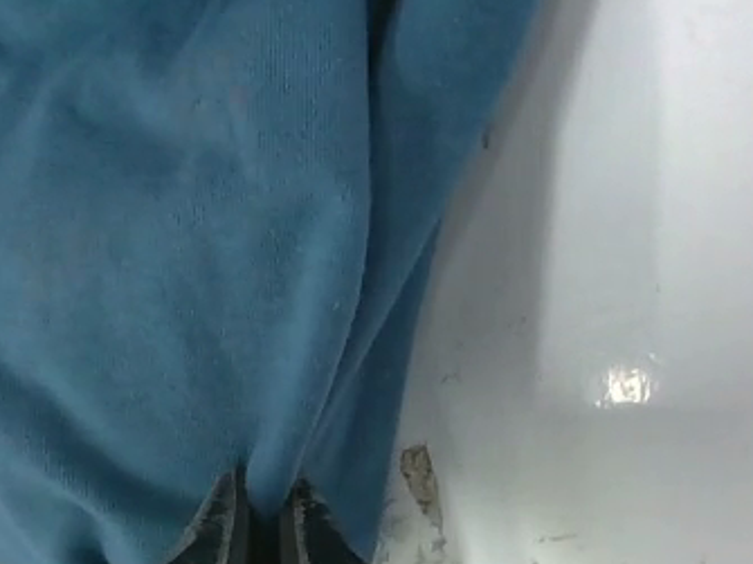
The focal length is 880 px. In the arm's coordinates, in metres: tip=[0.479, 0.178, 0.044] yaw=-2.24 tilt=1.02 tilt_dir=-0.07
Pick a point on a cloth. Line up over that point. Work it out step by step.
Cloth: at (95, 124)
Spot straight below the gripper: (331, 482)
Offset right in the picture ≈ -0.032 m
Offset up in the picture ≈ 0.064 m
Picture right, in the arm's axes = (cos(yaw), sin(yaw)) = (cos(-2.24), sin(-2.24)) = (-0.620, -0.784)
Picture up, in the arm's axes = (-sin(yaw), cos(yaw)) = (0.784, -0.620)
Move = offset right × picture right + offset up × picture up = -0.032 × (-0.620, -0.784) + 0.064 × (0.784, -0.620) = (0.070, -0.015) m
Target = tip + move = (0.479, 0.178) + (0.070, -0.015) = (0.549, 0.163) m
Distance to move = √(0.070² + (-0.015)²) = 0.072 m
Lined up before moving (within 0.02 m)? 0.072 ≥ 0.02, so no
